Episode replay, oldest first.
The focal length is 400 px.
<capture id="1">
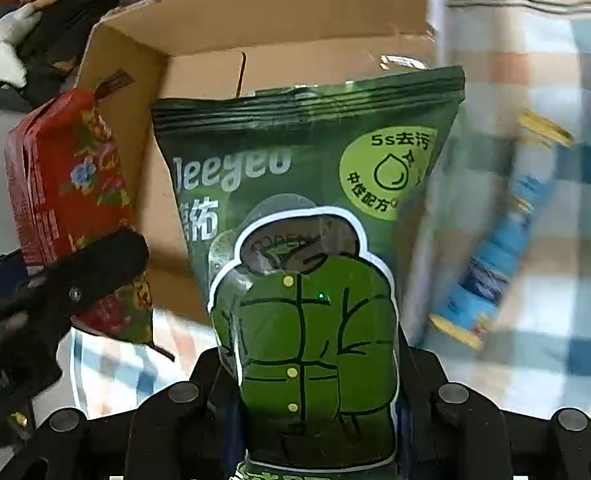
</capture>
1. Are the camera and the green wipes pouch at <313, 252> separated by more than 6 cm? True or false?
true
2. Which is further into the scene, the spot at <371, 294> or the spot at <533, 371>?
the spot at <533, 371>
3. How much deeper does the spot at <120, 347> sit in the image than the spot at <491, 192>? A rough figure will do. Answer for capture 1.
20 cm
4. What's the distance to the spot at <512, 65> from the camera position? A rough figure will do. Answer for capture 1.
30 cm
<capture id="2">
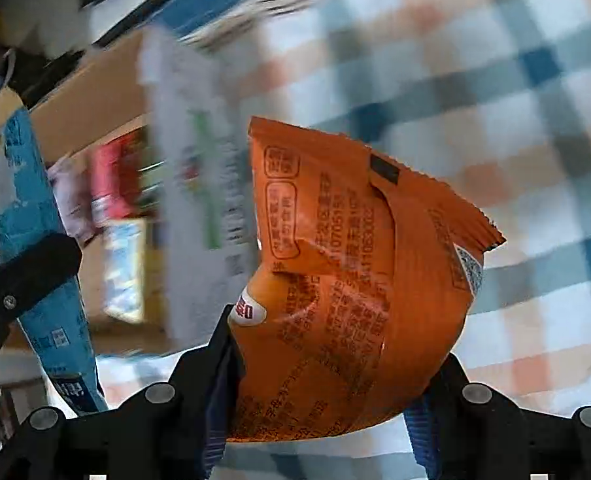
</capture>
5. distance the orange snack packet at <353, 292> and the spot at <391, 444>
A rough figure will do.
28 cm
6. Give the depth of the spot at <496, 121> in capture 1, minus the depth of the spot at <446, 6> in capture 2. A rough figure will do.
5 cm
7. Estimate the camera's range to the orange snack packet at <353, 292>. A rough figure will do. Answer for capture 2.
7 cm
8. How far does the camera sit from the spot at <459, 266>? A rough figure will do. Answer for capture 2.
7 cm
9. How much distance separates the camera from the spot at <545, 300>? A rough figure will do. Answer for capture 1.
29 cm
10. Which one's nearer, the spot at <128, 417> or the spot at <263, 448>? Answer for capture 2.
the spot at <128, 417>
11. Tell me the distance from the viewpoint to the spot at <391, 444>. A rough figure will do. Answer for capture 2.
29 cm
